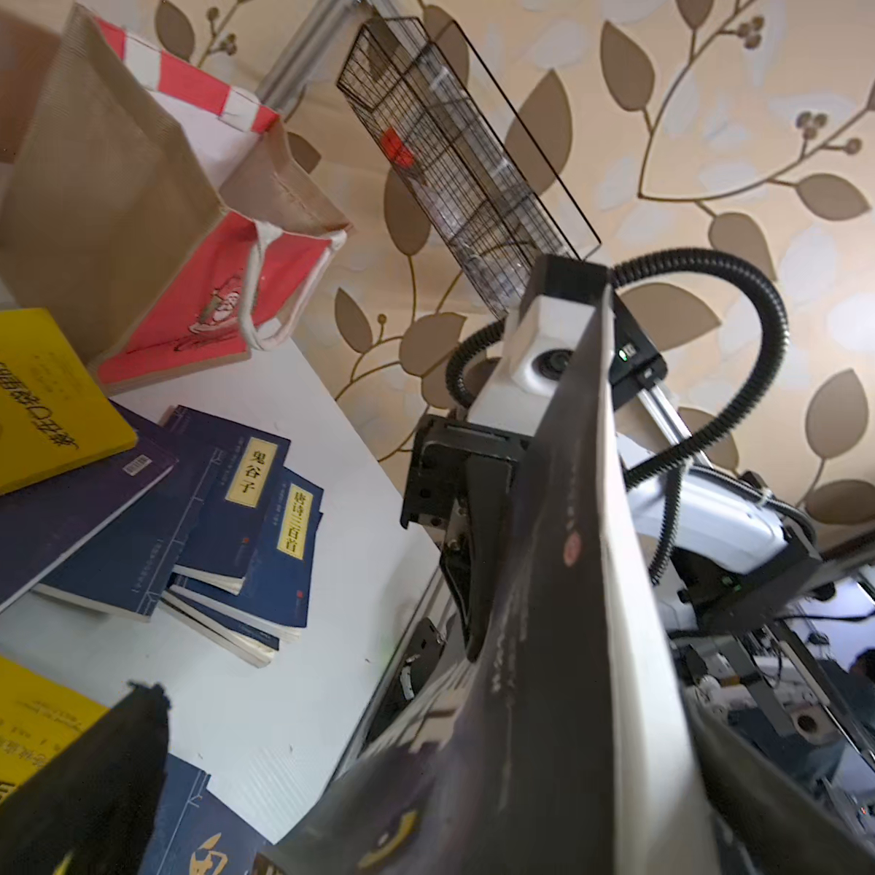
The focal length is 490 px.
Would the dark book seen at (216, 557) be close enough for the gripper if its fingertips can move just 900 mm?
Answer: Yep.
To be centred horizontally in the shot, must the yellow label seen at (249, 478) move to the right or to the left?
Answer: right
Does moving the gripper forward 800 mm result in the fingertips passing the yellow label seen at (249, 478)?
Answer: Yep.
